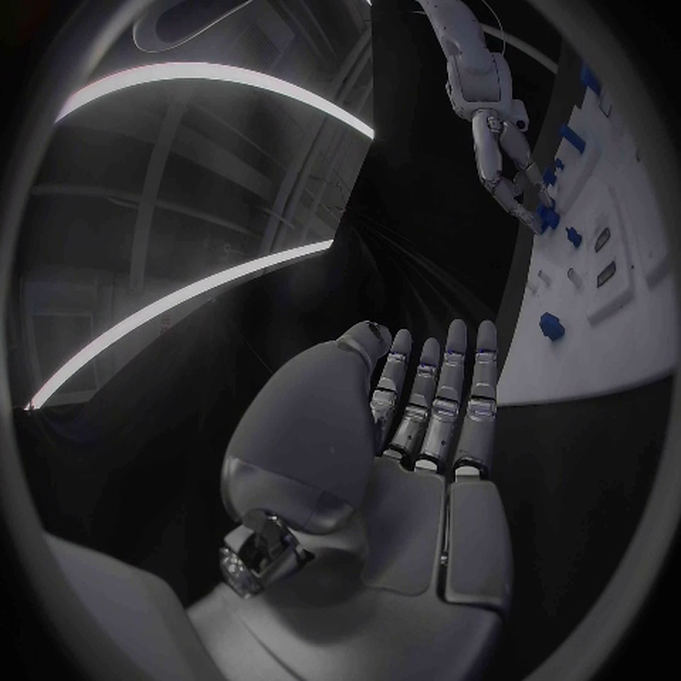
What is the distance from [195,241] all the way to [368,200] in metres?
1.691

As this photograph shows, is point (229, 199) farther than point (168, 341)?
Yes

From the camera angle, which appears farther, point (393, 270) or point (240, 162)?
point (240, 162)

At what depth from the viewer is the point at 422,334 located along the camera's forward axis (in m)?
0.849

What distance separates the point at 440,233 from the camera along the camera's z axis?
1.053 m

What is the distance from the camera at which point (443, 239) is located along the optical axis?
3.444 ft

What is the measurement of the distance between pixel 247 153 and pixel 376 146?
49.75 inches

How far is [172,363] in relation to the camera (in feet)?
1.690

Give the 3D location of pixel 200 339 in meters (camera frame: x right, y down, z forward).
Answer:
(-0.538, -0.007, 0.616)

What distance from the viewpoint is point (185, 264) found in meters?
1.552

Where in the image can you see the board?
(619, 298)

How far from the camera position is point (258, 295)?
0.839m

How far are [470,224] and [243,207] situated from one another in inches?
82.98

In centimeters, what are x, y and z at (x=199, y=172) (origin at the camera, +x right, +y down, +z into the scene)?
(-126.2, -118.4, 116.8)

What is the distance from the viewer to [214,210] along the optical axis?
151.8 cm

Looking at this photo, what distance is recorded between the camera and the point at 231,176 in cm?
145.2

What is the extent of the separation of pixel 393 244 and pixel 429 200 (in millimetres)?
336

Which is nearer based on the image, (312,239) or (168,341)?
(168,341)
